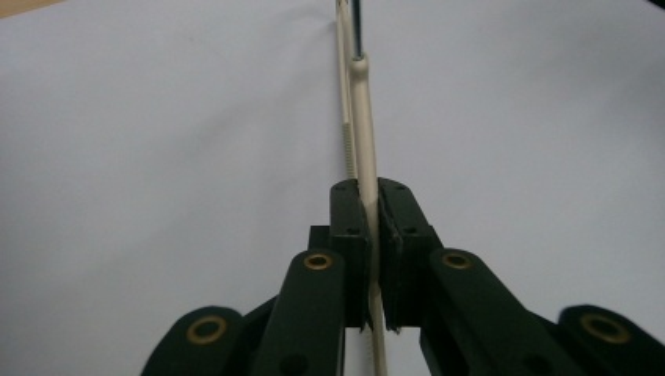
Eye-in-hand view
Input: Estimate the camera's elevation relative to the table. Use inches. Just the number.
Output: 7.7
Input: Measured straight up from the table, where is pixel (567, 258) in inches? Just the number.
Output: 0.0
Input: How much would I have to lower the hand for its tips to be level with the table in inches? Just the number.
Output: 3.7
